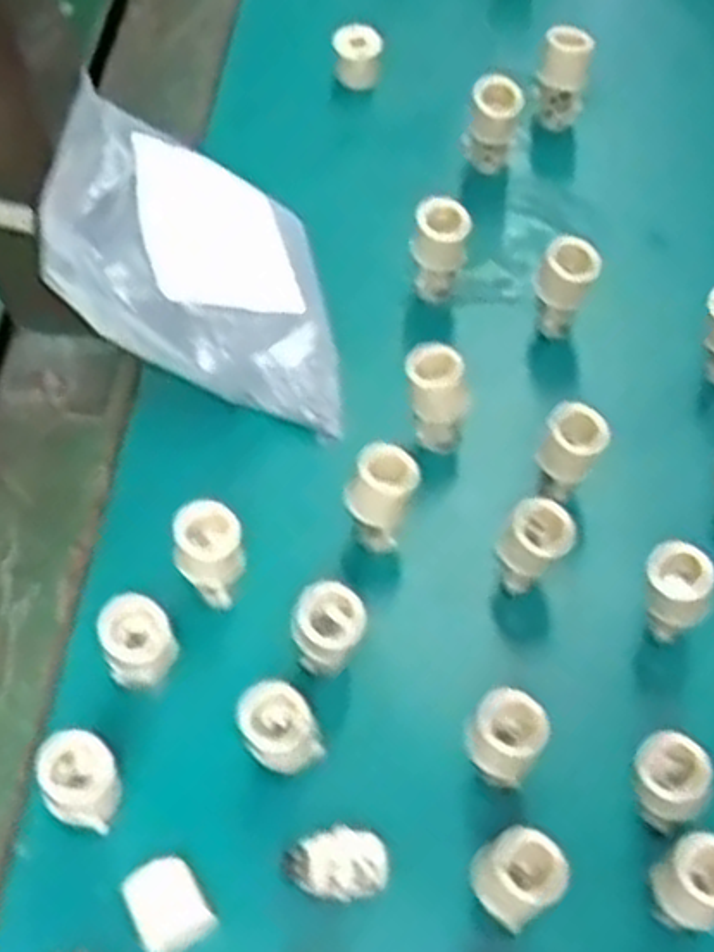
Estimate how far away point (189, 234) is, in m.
0.390
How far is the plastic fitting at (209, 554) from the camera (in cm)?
38.1
